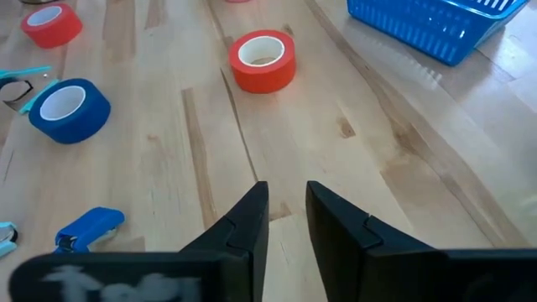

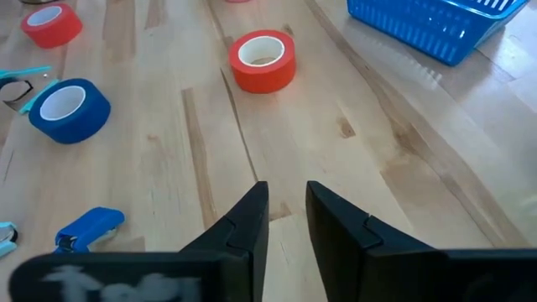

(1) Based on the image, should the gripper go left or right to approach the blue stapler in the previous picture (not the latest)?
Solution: left
